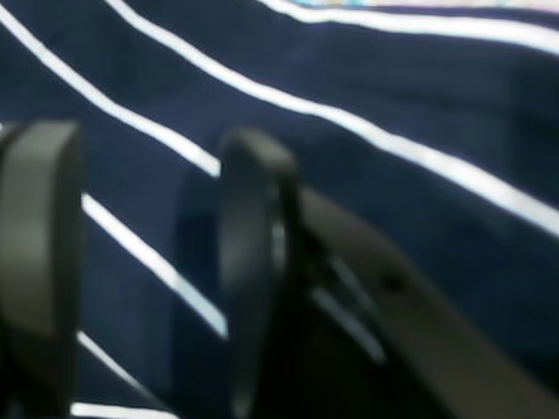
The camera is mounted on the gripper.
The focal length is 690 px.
- the spot at pixel x=452, y=221 depth value: 16 cm
- depth to the spot at pixel x=305, y=139: 17 cm
- the spot at pixel x=120, y=54 range from camera: 18 cm
- the spot at pixel x=117, y=317 depth: 17 cm
- lens-to-spot at pixel x=15, y=244 distance: 8 cm
- the spot at pixel x=15, y=244 → the spot at pixel x=141, y=83 length: 11 cm
